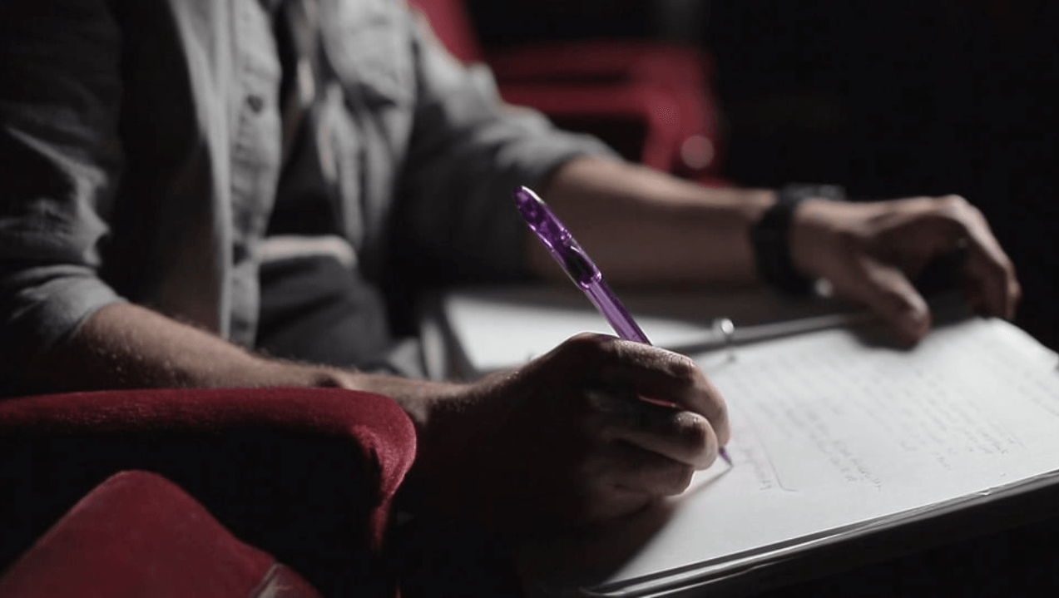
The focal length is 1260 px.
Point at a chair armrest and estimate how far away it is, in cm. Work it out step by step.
Position in the image: (602, 61)
Edge pixels: (486, 61), (710, 63)
Span in the image = √((710 - 486)² + (63 - 61)²) = 224 px
Real span ≈ 21.0 cm
Depth = focal length · real span / span in the image = 1260 · 21.0 / 224 = 118.1 cm
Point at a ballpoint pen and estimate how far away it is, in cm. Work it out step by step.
Position in the image: (581, 269)
Edge pixels: (519, 189), (731, 464)
Span in the image = √((731 - 519)² + (464 - 189)²) = 347 px
Real span ≈ 14.0 cm
Depth = focal length · real span / span in the image = 1260 · 14.0 / 347 = 50.8 cm
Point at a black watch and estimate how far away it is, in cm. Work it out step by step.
Position in the image: (779, 237)
Edge pixels: (770, 284), (802, 185)
Span in the image = √((802 - 770)² + (284 - 185)²) = 104 px
Real span ≈ 5.6 cm
Depth = focal length · real span / span in the image = 1260 · 5.6 / 104 = 67.8 cm
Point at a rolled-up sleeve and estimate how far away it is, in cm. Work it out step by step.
Position in the image: (474, 167)
Edge pixels: (470, 68), (479, 278)
Span in the image = √((479 - 470)² + (278 - 68)²) = 210 px
Real span ≈ 13.1 cm
Depth = focal length · real span / span in the image = 1260 · 13.1 / 210 = 78.6 cm
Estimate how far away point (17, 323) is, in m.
0.522
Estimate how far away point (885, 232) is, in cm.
64.0
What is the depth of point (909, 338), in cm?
59.9
